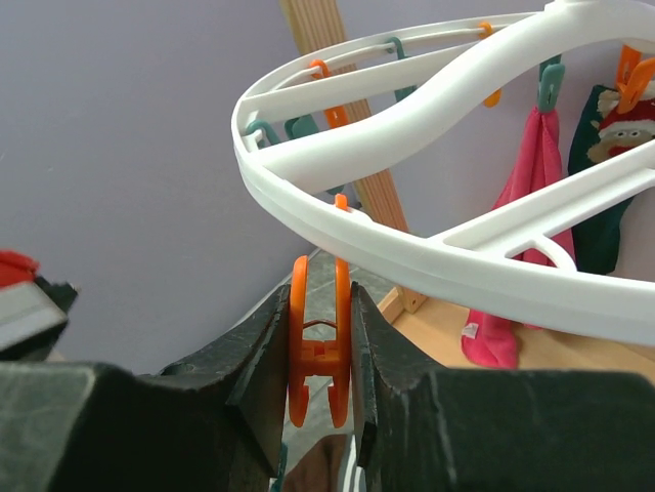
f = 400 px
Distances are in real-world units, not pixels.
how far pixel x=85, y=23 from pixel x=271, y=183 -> 52.8 cm
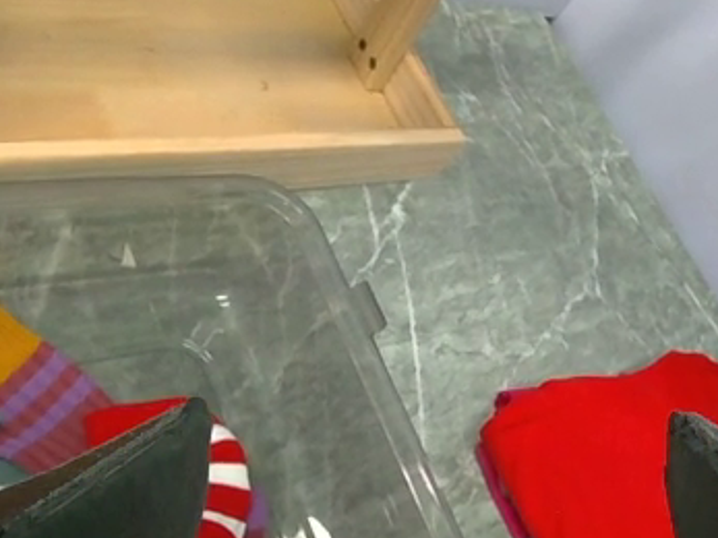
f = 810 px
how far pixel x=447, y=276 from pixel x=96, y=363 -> 29.5 cm
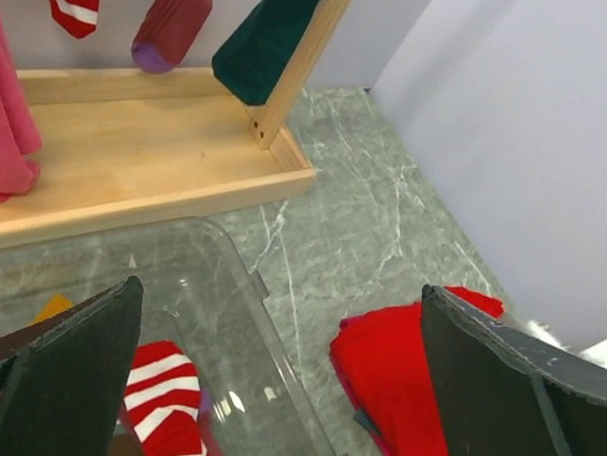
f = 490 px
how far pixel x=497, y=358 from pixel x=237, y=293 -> 50.3 cm
